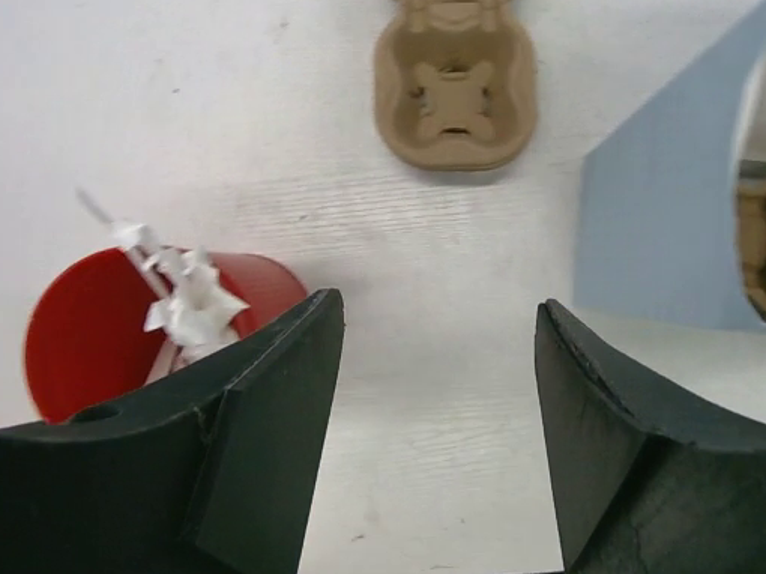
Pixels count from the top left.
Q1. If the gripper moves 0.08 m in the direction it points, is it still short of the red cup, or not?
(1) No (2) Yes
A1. 1

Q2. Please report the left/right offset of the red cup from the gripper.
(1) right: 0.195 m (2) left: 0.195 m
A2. 2

